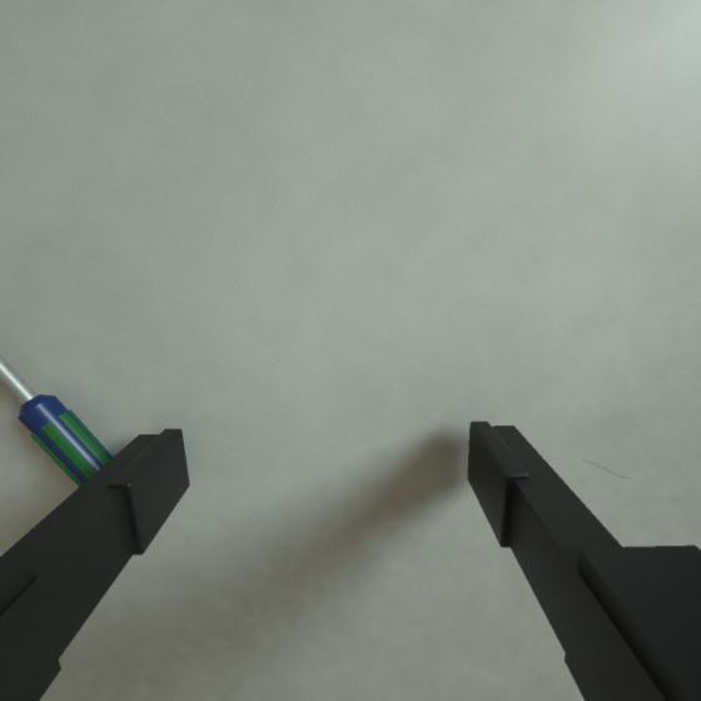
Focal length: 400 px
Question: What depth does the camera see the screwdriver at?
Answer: around 14.0 cm

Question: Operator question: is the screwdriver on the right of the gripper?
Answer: no

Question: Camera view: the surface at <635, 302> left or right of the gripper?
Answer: right

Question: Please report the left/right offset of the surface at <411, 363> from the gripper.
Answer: right by 3.2 cm

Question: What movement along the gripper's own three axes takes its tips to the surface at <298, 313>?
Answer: left by 1.0 cm, then up by 5.2 cm, then forward by 0.7 cm

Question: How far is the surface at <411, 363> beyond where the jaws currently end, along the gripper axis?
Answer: around 0.8 cm

